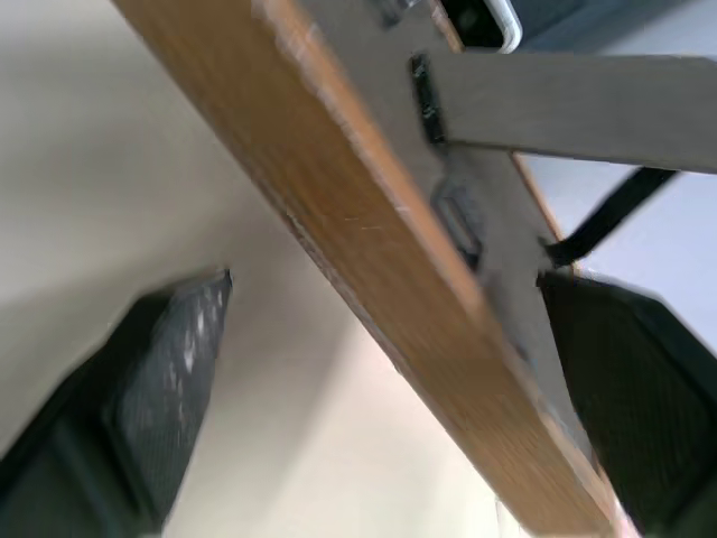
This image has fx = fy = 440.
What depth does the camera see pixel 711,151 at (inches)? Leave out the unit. 3.9
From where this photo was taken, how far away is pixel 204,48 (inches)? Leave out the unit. 2.8
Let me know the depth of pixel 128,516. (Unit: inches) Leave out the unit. 2.4
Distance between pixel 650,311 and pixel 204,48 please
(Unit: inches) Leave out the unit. 3.2
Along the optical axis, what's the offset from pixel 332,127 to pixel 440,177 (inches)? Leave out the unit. 1.3
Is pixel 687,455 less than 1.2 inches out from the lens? no
